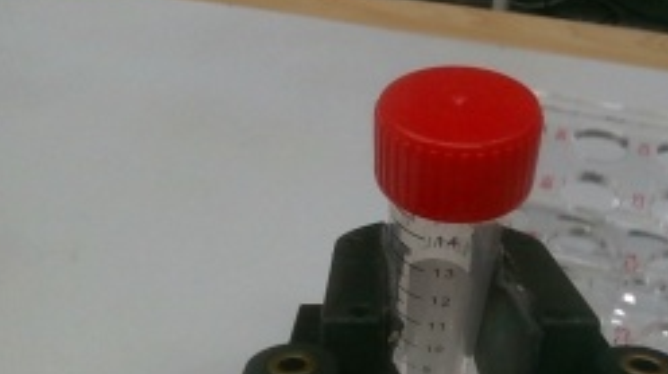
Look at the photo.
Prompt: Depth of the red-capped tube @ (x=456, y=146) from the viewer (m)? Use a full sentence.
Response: From where the picture was taken, the red-capped tube @ (x=456, y=146) is about 0.055m away.

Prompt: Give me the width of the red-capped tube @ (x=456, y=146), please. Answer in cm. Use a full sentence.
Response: Measured across, the red-capped tube @ (x=456, y=146) comes to 1.7cm.

